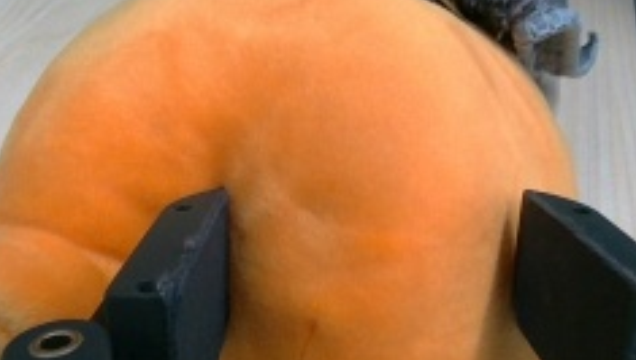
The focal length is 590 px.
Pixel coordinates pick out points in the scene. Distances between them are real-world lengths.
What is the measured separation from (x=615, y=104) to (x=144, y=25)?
208mm

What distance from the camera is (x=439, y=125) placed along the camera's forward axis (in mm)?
88

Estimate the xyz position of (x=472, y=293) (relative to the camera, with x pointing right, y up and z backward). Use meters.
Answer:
(0.023, -0.017, -0.087)

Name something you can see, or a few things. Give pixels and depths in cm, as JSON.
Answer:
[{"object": "rounded orange plush toy", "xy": [318, 125], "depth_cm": 8.9}]

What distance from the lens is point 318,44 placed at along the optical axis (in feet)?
0.310

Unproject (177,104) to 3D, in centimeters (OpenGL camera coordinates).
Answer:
(-2.3, 1.2, -9.5)

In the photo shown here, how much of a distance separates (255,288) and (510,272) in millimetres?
40

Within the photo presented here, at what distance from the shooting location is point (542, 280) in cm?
8.4

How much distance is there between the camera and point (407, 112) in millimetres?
88

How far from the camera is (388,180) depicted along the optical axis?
85 mm

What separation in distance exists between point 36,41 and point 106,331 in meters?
0.206

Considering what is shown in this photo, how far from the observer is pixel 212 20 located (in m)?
0.099

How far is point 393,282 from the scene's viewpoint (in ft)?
0.278

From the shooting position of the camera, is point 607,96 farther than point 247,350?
Yes

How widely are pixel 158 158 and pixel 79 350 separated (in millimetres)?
41

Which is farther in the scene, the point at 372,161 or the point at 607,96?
the point at 607,96

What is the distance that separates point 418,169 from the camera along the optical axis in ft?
0.279
